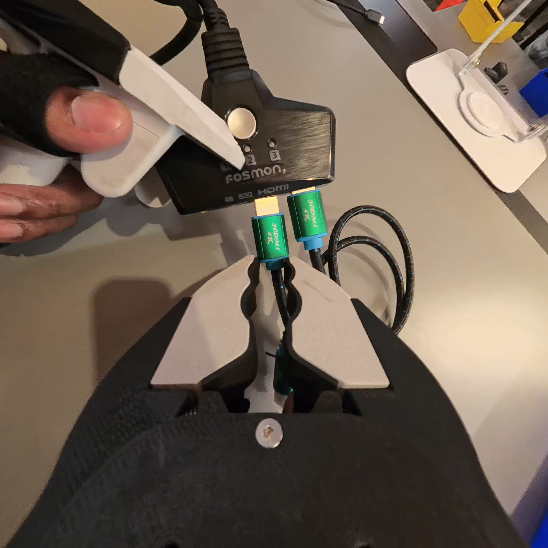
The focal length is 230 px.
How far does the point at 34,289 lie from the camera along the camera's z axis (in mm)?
156

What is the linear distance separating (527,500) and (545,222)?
0.332m

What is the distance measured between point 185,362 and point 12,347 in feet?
0.523

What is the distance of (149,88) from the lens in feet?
0.301

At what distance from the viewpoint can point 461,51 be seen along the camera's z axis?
0.377m

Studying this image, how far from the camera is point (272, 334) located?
18.8cm

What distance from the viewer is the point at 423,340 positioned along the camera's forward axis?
0.223 meters

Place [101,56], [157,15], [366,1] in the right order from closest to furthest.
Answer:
[101,56] < [157,15] < [366,1]

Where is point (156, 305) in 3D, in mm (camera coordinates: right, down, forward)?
(-88, 23, 172)

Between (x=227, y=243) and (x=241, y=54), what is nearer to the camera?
(x=241, y=54)

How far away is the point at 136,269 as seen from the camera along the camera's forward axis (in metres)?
0.175

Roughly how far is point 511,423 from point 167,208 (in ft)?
1.241

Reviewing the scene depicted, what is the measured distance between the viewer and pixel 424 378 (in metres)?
0.065

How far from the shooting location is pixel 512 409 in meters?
0.227

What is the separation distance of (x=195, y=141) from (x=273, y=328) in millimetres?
140

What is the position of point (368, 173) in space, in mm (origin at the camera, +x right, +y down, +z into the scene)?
(107, -114, 259)

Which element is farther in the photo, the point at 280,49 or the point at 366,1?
the point at 366,1

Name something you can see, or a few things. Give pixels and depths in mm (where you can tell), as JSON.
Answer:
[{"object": "grey table", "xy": [118, 296], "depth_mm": 168}, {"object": "black switch box", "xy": [284, 139], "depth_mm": 120}, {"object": "braided cable", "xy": [395, 268]}, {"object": "yellow block", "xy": [486, 20], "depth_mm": 1227}, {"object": "green cable plug", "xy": [269, 237]}, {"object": "clear plate", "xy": [474, 118]}]
